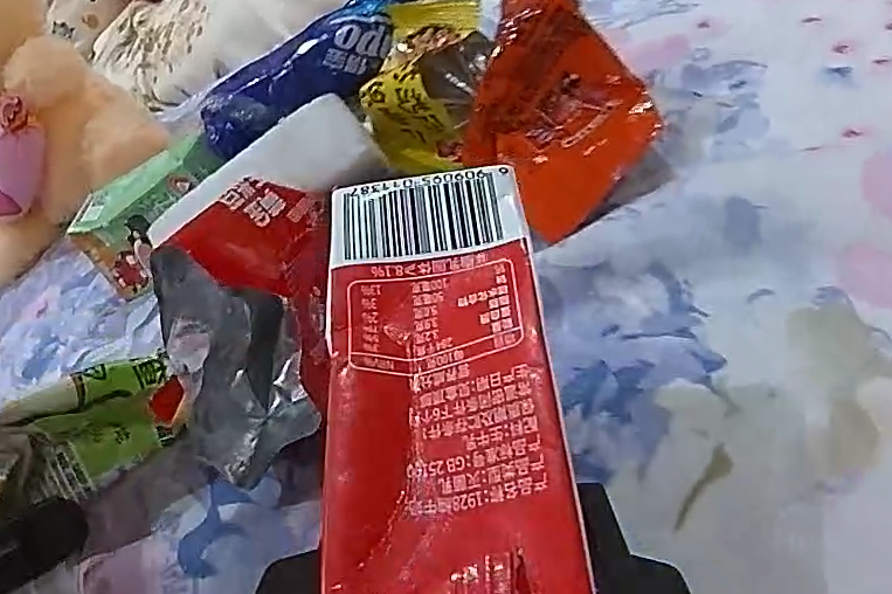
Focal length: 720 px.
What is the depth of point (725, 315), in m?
0.160
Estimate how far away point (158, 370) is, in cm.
20.8
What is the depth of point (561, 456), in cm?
8.8
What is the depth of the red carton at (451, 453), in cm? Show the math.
Real size ≈ 3.1 cm
Edges: (323, 473), (564, 437)
Size in the image = √((564 − 323)² + (473 − 437)²) = 244 px
Depth = focal length × real size / size in the image = 720 × 3.1 / 244 = 9.1 cm
